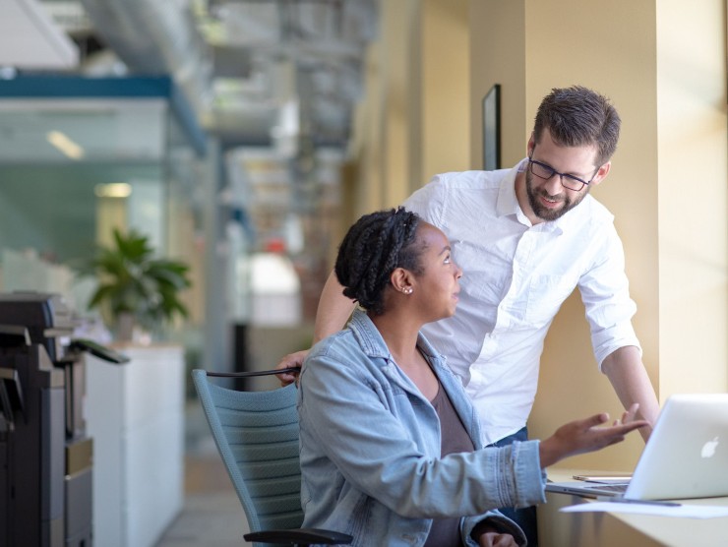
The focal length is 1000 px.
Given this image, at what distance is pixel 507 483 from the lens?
188cm

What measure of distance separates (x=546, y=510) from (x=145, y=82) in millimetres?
7929

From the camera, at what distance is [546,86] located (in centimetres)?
322

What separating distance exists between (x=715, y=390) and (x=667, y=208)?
58 cm

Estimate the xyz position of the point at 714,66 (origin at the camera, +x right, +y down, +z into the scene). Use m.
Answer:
(1.10, -0.65, 3.12)

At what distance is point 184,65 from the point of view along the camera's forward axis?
9680 mm

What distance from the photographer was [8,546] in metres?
3.55

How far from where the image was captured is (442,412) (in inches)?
91.7

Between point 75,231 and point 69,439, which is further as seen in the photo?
point 75,231

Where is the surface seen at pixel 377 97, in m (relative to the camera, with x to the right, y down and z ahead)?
(0.14, -1.86, 10.55)

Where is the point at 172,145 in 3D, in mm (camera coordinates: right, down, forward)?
(-2032, -1363, 10578)

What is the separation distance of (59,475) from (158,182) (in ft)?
21.8

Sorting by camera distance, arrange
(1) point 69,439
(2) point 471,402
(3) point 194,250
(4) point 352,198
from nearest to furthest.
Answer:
(2) point 471,402
(1) point 69,439
(3) point 194,250
(4) point 352,198

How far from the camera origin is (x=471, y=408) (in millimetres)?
2393

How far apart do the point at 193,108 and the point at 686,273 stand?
9.38 metres

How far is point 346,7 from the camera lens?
32.9 ft

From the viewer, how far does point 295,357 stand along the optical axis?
262 centimetres

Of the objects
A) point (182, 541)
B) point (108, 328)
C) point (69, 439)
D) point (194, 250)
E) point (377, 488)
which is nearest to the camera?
point (377, 488)

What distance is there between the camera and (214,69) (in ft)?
36.7

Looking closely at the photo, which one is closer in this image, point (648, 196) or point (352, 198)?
point (648, 196)

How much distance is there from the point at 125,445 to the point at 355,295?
3368 millimetres

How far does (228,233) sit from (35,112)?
9.42m
